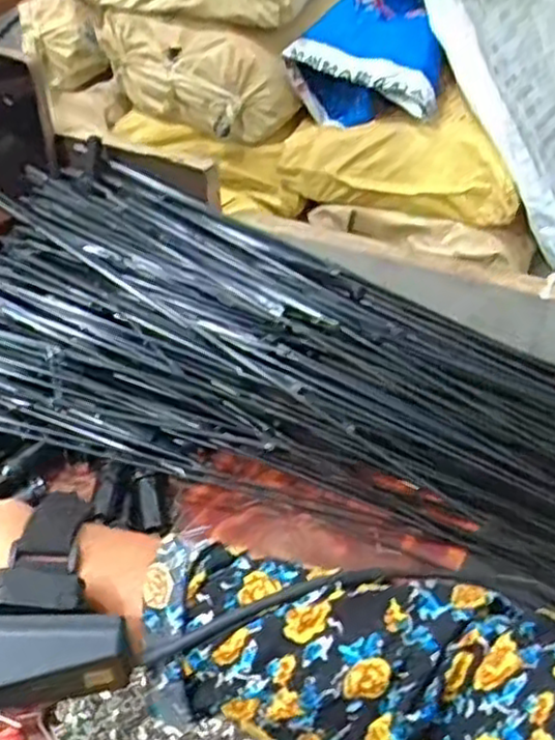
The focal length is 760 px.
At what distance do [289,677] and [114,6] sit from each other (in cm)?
139.6

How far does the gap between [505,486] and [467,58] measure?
95.7 cm

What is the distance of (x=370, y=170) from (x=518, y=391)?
0.975 meters

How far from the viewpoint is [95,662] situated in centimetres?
26.9

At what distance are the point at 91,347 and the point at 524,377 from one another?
0.280 metres

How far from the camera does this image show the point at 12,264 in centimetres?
53.9

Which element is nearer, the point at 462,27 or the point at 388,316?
the point at 388,316

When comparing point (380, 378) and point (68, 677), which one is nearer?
point (68, 677)

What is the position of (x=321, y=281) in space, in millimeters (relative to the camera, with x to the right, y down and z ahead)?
(29, -58, 522)

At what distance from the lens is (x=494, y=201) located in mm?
1284

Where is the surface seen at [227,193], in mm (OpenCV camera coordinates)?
(-100, -342, 1550)

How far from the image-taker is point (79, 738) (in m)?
0.359

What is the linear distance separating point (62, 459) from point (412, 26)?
106.8cm

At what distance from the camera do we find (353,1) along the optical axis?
138.5cm

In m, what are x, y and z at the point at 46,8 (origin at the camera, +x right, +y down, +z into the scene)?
(-0.430, -0.662, 1.494)

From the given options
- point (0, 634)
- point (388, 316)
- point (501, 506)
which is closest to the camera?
point (0, 634)

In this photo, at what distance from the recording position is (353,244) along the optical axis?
1.711ft

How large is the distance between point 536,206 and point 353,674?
1.134 m

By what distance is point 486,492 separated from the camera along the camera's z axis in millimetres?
457

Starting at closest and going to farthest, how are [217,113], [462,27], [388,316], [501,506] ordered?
[501,506], [388,316], [462,27], [217,113]

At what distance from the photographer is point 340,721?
11.08 inches

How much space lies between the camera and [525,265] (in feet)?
4.549

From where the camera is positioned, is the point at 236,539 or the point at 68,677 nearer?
the point at 68,677
